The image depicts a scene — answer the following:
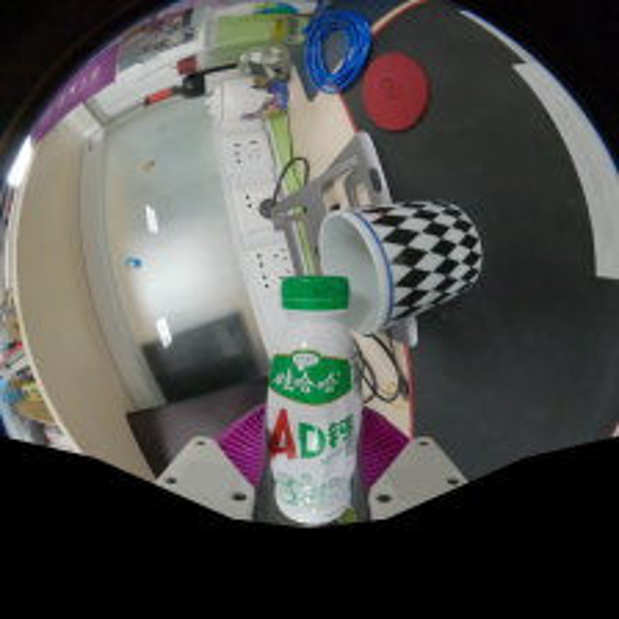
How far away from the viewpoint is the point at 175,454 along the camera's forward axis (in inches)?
13.39

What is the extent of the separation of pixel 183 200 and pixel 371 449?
0.482 metres

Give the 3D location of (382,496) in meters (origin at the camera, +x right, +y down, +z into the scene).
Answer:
(0.024, 0.064, 0.060)

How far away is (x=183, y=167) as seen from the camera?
0.368m

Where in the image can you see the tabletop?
(512, 125)

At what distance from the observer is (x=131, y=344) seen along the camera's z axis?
0.379 m

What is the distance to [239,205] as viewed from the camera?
15.19 inches

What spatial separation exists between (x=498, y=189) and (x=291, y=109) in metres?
0.405

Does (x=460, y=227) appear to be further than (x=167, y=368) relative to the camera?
No

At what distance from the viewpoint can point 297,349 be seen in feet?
0.337

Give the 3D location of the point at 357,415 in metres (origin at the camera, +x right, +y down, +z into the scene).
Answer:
(0.023, 0.052, 0.107)

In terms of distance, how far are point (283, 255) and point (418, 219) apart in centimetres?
32.3

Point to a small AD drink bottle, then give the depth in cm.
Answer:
[313, 402], 9.7 cm

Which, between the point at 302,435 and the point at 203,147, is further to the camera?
the point at 203,147

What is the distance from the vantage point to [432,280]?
0.127m

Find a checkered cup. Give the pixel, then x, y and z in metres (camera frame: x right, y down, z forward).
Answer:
[421, 255], at (0.060, -0.029, 0.120)

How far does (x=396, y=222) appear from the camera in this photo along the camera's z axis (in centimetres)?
12.0

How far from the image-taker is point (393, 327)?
270mm

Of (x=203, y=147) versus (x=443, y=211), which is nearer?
(x=443, y=211)

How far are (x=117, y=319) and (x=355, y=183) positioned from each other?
47.5cm
